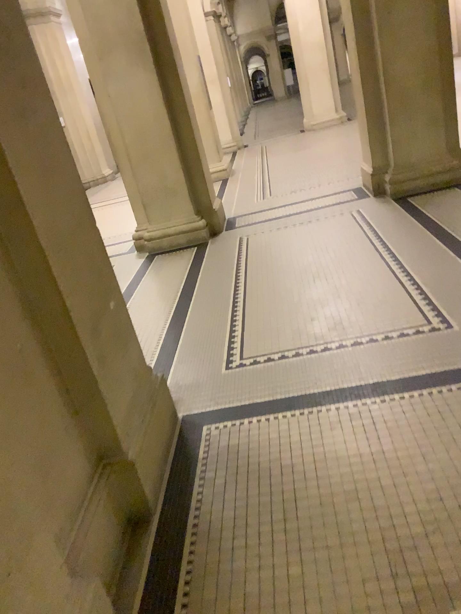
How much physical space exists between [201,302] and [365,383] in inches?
67.1

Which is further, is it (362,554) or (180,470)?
(180,470)

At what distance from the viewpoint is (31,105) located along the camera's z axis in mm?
1672

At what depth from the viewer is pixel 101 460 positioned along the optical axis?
73.7 inches

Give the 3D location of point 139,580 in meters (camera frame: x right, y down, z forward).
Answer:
(-0.29, 0.91, 1.66)

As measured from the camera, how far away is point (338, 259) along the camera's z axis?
400 centimetres

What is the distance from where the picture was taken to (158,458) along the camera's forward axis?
2.17 metres

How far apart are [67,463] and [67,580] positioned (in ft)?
1.26

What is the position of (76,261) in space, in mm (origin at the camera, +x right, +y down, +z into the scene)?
(-553, -141, 1847)

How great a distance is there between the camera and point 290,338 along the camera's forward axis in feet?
9.73

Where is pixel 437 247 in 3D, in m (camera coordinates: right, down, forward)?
(1.53, -0.39, 3.74)

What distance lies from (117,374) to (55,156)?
0.86 m

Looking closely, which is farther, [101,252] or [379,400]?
[379,400]

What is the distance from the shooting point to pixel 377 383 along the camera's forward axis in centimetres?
237

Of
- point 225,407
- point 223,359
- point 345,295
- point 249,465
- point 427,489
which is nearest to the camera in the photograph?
point 427,489

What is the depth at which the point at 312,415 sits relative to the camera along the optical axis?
89.1 inches

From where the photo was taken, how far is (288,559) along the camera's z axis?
1.61 metres

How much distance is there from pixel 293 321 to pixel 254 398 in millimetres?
798

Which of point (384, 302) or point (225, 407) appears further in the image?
point (384, 302)

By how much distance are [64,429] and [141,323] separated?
1.99m

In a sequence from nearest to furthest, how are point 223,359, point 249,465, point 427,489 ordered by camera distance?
point 427,489 < point 249,465 < point 223,359

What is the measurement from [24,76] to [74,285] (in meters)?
0.69

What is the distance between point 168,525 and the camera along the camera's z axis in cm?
187
